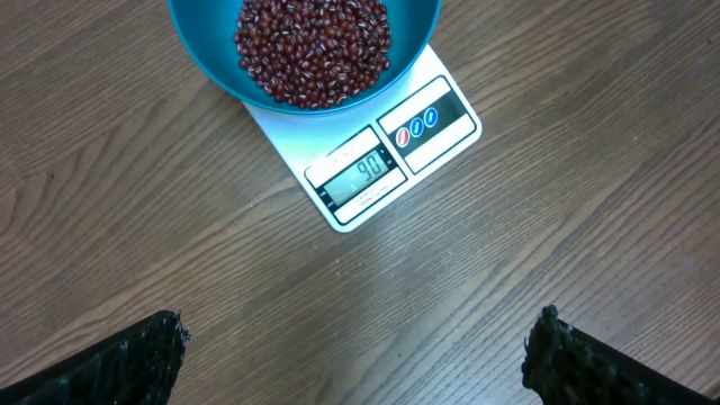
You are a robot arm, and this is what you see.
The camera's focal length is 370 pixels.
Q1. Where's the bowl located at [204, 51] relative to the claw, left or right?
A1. I'm going with left.

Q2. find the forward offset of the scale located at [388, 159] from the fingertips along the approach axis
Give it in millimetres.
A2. Roughly 216 millimetres.

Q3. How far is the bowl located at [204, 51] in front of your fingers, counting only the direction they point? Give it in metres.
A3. Still 0.182 metres.

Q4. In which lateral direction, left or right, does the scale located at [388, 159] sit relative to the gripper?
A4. The scale located at [388, 159]? right.

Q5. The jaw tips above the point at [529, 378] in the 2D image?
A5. Yes.

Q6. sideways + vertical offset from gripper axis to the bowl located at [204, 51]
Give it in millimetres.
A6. To line the gripper up with the bowl located at [204, 51] in its own frame, it should move 101 millimetres to the left and 57 millimetres up.

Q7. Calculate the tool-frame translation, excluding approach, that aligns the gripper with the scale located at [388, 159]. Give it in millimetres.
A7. You'd move 22 millimetres to the right and 28 millimetres down.

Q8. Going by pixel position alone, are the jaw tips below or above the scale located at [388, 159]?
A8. In the photo, the jaw tips are below the scale located at [388, 159].

